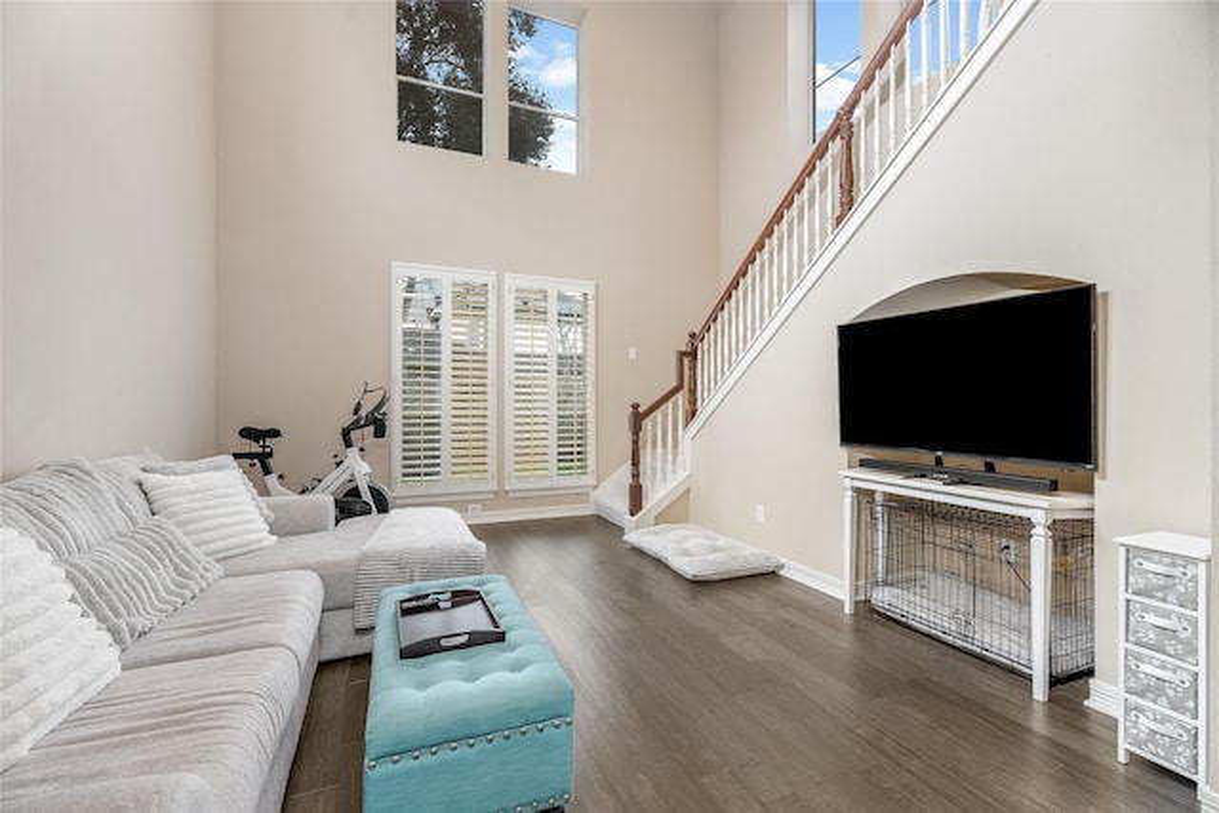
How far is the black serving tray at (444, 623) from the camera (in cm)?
192.5
